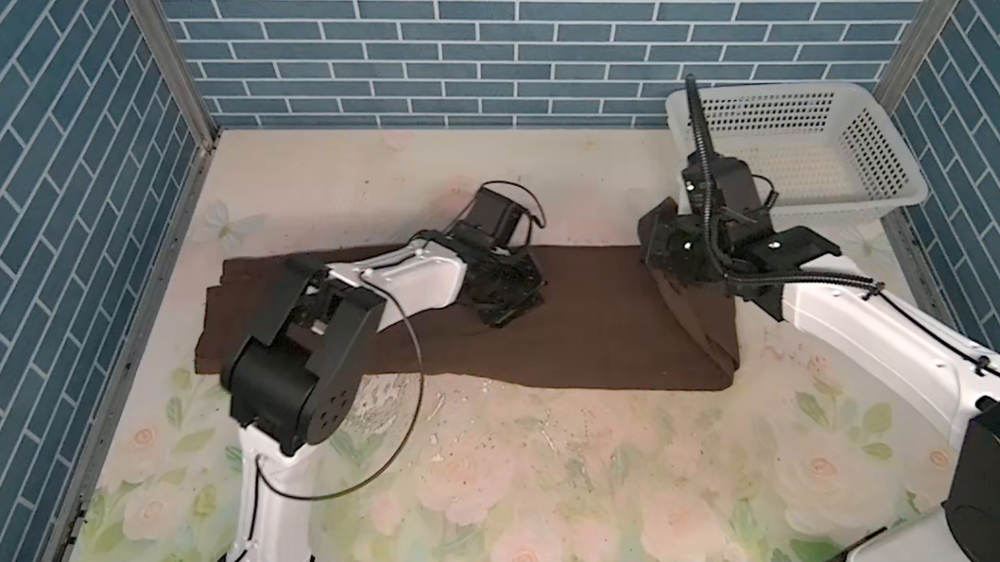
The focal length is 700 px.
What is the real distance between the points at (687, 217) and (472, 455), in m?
0.42
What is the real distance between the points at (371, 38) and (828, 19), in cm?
72.5
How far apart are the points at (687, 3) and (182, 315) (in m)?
0.88
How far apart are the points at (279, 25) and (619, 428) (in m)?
0.79
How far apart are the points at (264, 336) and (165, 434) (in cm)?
46.5
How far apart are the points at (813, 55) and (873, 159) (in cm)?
19.5
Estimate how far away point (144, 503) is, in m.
0.84
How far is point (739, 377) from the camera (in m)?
0.93
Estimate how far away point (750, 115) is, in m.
1.19
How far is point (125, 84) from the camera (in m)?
1.02
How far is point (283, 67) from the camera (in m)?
1.17
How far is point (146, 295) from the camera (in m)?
1.07
